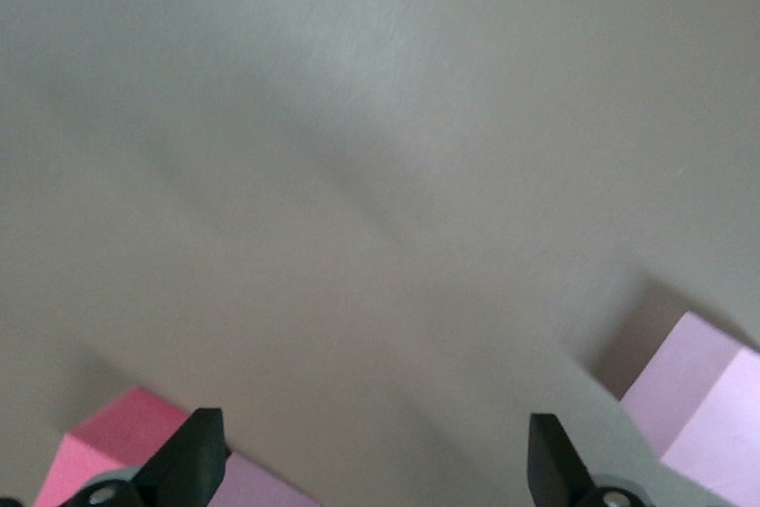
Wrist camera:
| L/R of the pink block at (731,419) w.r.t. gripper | Right |
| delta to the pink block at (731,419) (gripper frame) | Right by 0.151 m, down by 0.020 m, forward by 0.060 m |
